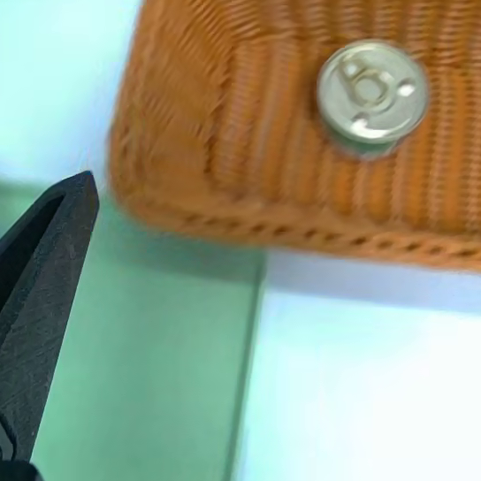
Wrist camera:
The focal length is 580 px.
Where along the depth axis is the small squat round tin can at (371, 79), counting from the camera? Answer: The depth is 346 mm.
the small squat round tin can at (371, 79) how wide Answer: Approximately 66 mm.
